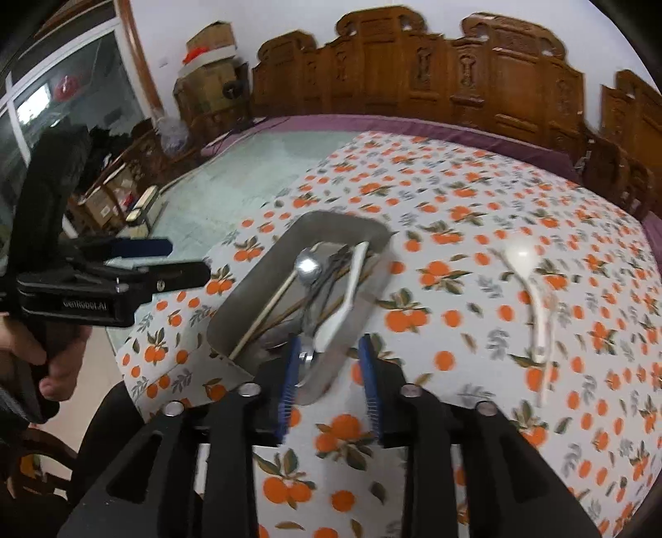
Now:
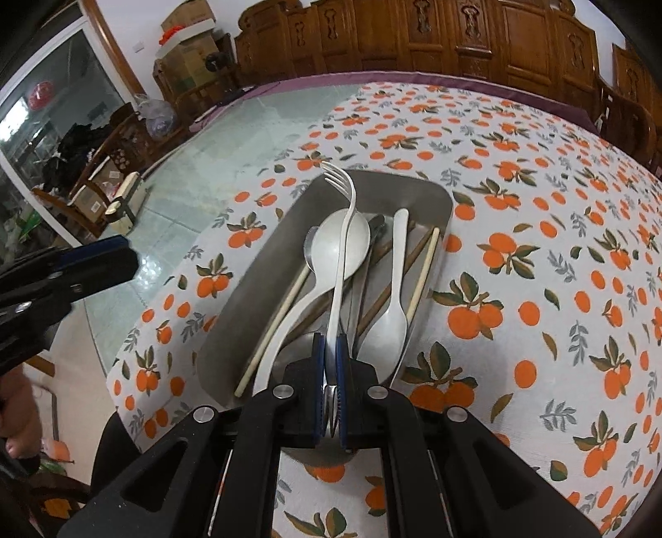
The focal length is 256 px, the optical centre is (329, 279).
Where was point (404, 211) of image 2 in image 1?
[364, 244]
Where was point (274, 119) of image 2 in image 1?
[280, 155]
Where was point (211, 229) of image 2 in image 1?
[221, 246]
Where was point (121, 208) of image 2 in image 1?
[141, 216]
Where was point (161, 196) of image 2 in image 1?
[174, 212]
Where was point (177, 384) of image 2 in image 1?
[182, 355]
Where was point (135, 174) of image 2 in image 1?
[154, 188]
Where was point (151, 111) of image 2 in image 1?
[167, 128]
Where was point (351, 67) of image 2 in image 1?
[355, 110]
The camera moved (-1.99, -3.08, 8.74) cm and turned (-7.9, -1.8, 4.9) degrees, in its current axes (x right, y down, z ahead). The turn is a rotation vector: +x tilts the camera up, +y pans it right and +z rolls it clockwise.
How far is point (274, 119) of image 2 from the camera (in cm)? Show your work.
In image 1: (280, 155)
Lens distortion: too large to triangulate
Depth ≈ 49.4 cm
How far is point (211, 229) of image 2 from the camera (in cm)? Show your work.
In image 1: (221, 246)
Lens distortion: too large to triangulate
Depth ≈ 30.9 cm
